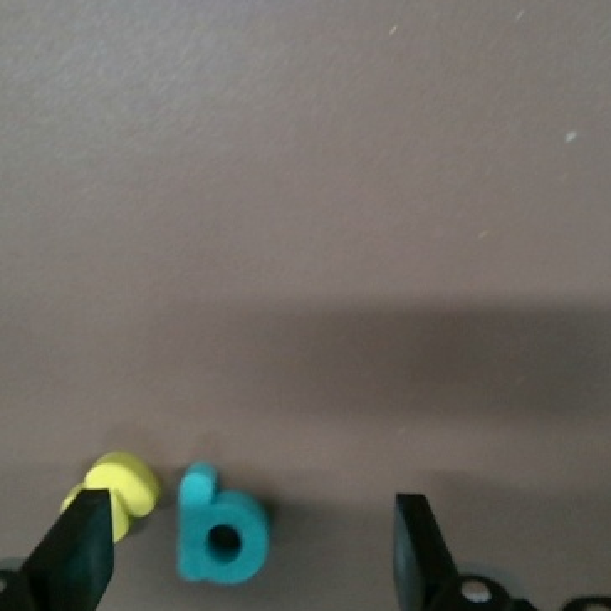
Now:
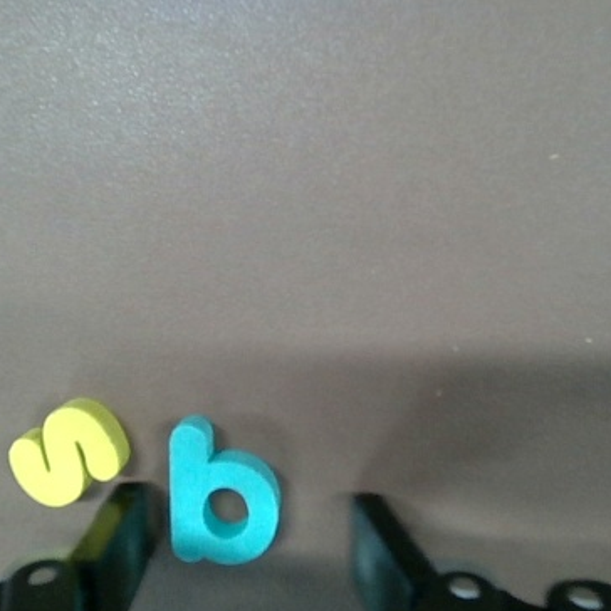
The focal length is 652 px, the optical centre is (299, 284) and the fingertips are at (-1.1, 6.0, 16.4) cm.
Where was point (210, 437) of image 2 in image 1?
[212, 483]
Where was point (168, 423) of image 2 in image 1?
[179, 470]
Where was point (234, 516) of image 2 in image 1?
[231, 545]
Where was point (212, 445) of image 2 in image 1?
[214, 489]
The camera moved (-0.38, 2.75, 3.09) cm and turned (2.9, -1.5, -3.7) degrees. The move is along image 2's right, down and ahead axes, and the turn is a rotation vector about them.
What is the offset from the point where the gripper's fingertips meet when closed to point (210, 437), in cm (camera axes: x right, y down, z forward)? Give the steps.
In image 1: (212, 483)
Lens distortion: small
Corrected for the turn = (212, 483) rotated by (-2.9, 1.5, 3.7) degrees = (214, 513)
Shift in y = 513 - 437 = 76 px
Pixels from centre = 513 - 284 = 229 px
Depth = (focal length × move down - pixels from centre × move ahead) / shift = (652 × 2.75 - 229 × 3.09) / 76 = (1793 - 707.61) / 76 = 1085.39 / 76 = 14.3 cm
Right of the camera = (x - centre x) × depth / focal length = (210 - 299) × 14.3 / 652 = -2.0 cm
Down from the camera = (y - centre y) × depth / focal length = (437 - 284) × 14.3 / 652 = 3.4 cm
Offset = (right, down, depth) - fingertips = (-2.0, 3.4, 14.3) - (-1.1, 6.0, 16.4) = (-0.9, -2.6, -2.1) cm
Between the fingers? no
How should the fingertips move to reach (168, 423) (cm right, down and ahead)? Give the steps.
In image 1: (179, 470)
Lens distortion: small
Corrected for the turn = (179, 470) rotated by (-2.9, 1.5, 3.7) degrees = (182, 498)
Shift in y = 498 - 423 = 75 px
Pixels from centre = 498 - 284 = 214 px
Depth = (focal length × move down - pixels from centre × move ahead) / shift = (652 × 2.75 - 214 × 3.09) / 75 = (1793 - 661.26) / 75 = 1131.74 / 75 = 15.1 cm
Right of the camera = (x - centre x) × depth / focal length = (168 - 299) × 15.1 / 652 = -3.0 cm
Down from the camera = (y - centre y) × depth / focal length = (423 - 284) × 15.1 / 652 = 3.2 cm
Offset = (right, down, depth) - fingertips = (-3.0, 3.2, 15.1) - (-1.1, 6.0, 16.4) = (-1.9, -2.8, -1.3) cm
Between the fingers? no
